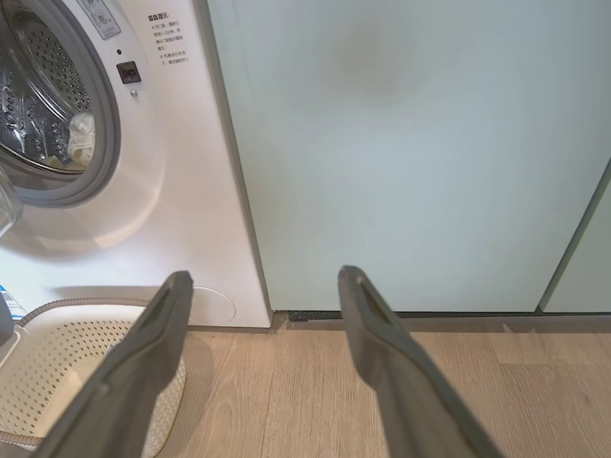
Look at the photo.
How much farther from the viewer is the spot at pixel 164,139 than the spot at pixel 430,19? About 8.9 centimeters
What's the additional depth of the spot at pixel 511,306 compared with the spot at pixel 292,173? About 13.2 centimeters
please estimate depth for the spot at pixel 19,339 About 54.3 centimeters
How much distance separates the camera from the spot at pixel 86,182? About 48.9 centimeters
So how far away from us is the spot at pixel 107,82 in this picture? About 39.8 centimeters
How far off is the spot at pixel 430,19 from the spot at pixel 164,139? About 31.3 centimeters
